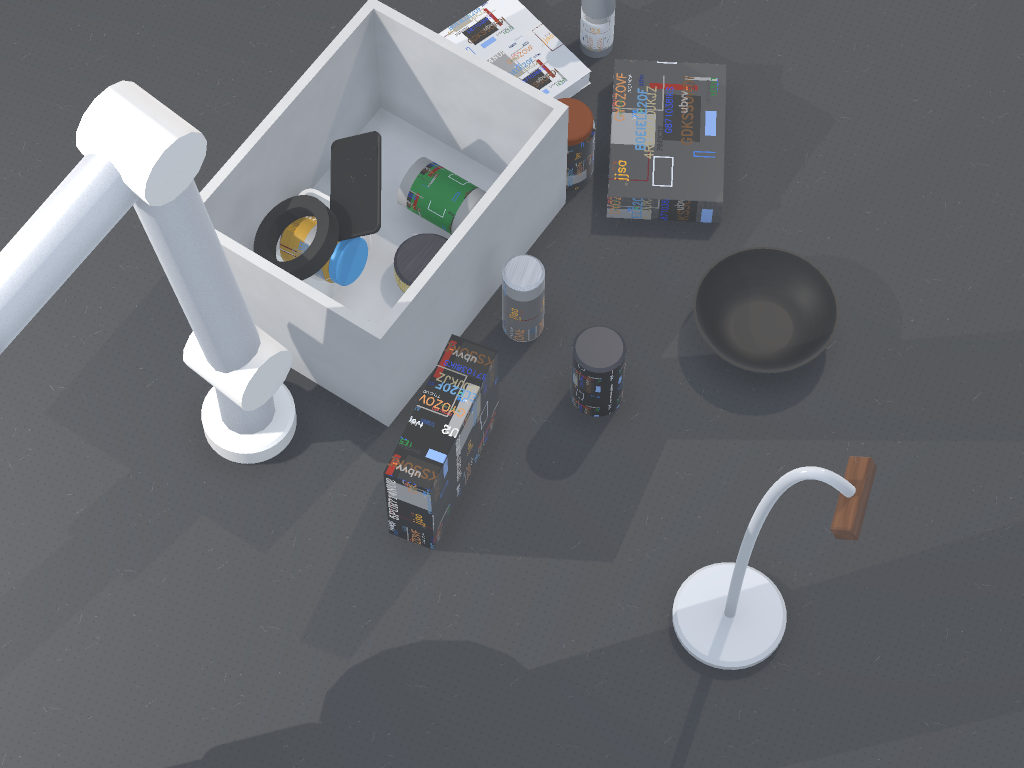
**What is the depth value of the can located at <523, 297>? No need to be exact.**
~3.1 meters

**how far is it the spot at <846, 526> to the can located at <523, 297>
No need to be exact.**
~0.6 meters

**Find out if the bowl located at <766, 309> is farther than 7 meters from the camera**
no

